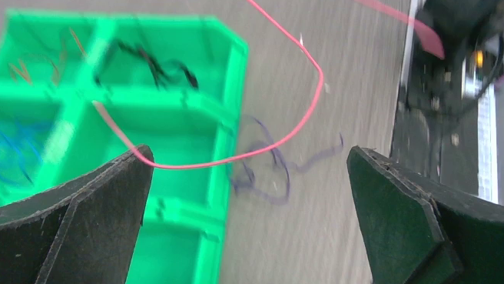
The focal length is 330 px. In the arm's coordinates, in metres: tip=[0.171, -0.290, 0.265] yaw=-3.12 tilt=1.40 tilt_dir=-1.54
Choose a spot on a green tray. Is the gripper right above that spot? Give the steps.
Green tray: pixel (181, 119)
Going straight down, the gripper lands at: (265, 245)
Offset right in the image: about -0.096 m
Offset up in the image: about 0.131 m
Image right, in the arm's axes = (cos(yaw), sin(yaw)) = (cos(-3.12), sin(-3.12)) = (-1.000, -0.022)
Image up, in the arm's axes = (-sin(yaw), cos(yaw)) = (0.022, -1.000)
Move = offset right * image right + offset up * image up = -0.096 * (-1.000, -0.022) + 0.131 * (0.022, -1.000) = (0.099, -0.129) m
Goal = tip + move = (0.171, -0.290) + (0.099, -0.129) = (0.270, -0.419) m
Distance to move = sqrt(0.099^2 + (-0.129)^2) = 0.163 m
Lined up (within 0.02 m)? 0.163 >= 0.02, so no
